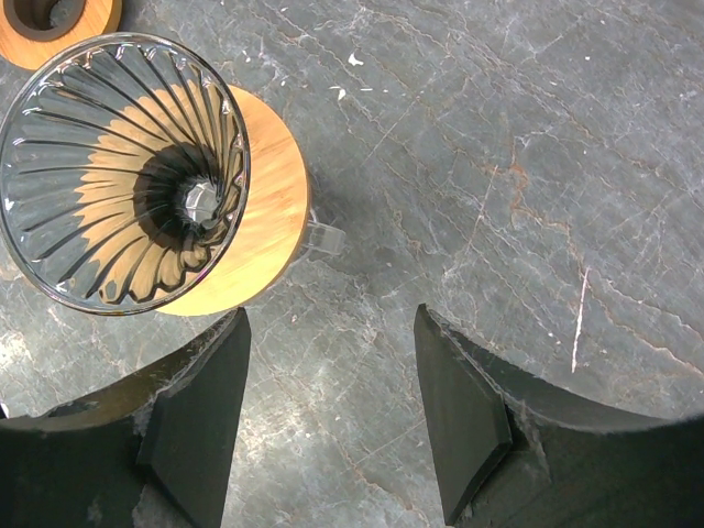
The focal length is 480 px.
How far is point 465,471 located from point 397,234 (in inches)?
9.43

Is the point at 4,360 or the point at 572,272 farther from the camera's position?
the point at 4,360

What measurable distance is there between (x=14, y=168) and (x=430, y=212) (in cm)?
23.3

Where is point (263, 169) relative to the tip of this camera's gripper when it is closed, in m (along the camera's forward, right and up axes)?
(0.086, -0.038, 0.064)

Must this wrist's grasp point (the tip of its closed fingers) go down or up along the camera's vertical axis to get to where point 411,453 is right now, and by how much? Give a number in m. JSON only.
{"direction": "down", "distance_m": 0.110}

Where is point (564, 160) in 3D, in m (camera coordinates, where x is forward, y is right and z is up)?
(0.318, 0.140, 0.069)

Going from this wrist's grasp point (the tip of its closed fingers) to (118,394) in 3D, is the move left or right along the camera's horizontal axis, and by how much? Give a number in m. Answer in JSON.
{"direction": "left", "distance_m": 0.035}

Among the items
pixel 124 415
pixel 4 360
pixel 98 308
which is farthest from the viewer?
pixel 4 360

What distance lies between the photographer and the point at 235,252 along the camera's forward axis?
23.5 centimetres

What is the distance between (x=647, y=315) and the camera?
0.311 m

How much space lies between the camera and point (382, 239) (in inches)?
12.78

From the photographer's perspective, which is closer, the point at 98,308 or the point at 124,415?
the point at 124,415

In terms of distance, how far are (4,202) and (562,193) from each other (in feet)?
1.013

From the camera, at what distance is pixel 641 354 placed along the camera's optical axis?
1.019ft

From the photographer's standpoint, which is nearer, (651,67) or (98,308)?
(98,308)

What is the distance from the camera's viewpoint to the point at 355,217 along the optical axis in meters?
0.326

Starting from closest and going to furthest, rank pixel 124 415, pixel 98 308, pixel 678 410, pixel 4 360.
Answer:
pixel 124 415, pixel 98 308, pixel 678 410, pixel 4 360

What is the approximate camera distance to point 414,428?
319 mm

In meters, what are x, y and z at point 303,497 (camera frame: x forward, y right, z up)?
(0.322, -0.034, -0.160)

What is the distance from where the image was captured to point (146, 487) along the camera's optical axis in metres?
0.068

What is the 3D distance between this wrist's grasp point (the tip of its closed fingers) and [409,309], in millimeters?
179

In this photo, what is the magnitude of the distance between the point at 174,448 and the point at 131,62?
0.547 feet

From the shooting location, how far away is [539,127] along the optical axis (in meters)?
0.320

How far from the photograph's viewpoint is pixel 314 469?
323 mm

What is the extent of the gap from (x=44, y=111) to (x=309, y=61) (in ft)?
0.620

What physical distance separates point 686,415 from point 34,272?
37.2 cm

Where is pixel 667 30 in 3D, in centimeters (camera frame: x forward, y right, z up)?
(31.6, 20.6, 15.3)
